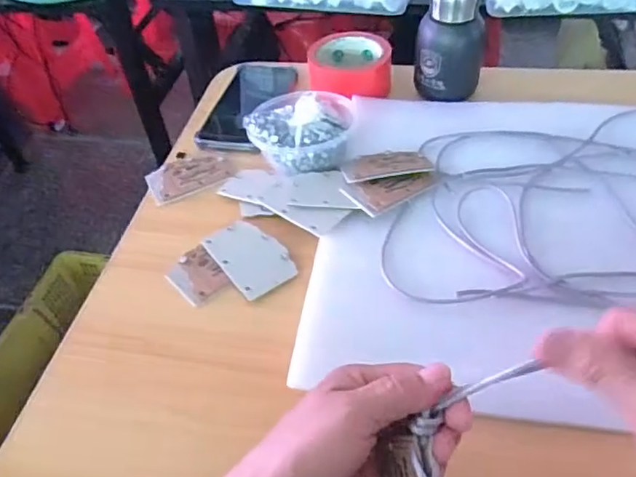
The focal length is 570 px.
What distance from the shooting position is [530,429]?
0.35 metres

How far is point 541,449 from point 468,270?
15.6cm

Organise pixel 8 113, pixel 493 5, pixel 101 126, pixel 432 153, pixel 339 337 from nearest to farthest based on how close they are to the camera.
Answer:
pixel 339 337 < pixel 432 153 < pixel 493 5 < pixel 8 113 < pixel 101 126

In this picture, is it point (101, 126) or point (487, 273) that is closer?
point (487, 273)

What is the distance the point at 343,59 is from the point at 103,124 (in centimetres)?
170.4

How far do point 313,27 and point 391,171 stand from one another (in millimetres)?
932

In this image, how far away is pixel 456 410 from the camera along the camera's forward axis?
0.951 ft

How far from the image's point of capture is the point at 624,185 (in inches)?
20.65

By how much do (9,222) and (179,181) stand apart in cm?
131.7

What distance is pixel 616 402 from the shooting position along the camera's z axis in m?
0.25

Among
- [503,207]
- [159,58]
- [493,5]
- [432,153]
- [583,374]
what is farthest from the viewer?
[159,58]

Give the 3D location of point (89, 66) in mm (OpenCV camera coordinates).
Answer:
(-841, -633, 2077)

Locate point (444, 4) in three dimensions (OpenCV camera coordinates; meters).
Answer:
(0.133, -0.246, 0.593)

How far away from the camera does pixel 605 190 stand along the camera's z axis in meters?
0.52

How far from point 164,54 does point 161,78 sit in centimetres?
4.8

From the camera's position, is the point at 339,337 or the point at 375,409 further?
the point at 339,337

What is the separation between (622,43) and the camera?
891 mm

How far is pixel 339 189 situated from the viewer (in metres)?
0.54

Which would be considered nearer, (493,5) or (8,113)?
(493,5)

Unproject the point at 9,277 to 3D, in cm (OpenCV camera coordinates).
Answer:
(-87.5, 11.1, 160.5)

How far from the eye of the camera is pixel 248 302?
0.48m

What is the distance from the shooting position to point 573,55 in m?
1.13

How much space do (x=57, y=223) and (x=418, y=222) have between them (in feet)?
4.96
